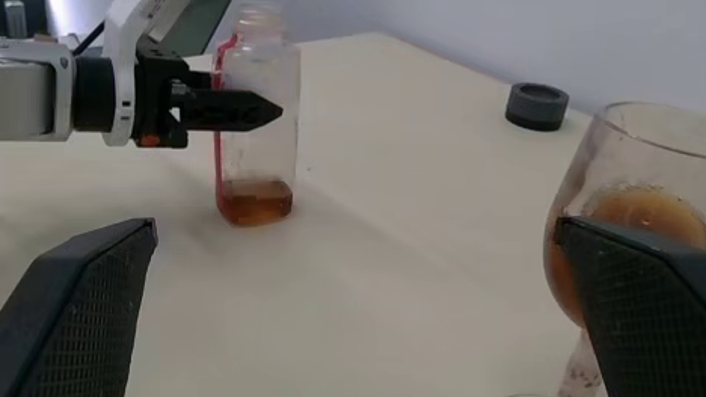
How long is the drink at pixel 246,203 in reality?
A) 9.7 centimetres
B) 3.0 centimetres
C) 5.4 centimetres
C)
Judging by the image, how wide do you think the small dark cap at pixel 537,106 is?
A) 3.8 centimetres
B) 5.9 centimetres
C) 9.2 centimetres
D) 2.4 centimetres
B)
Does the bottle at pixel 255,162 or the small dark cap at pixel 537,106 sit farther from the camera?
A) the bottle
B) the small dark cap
B)
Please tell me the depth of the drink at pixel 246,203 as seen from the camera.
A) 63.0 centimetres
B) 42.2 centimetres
B)
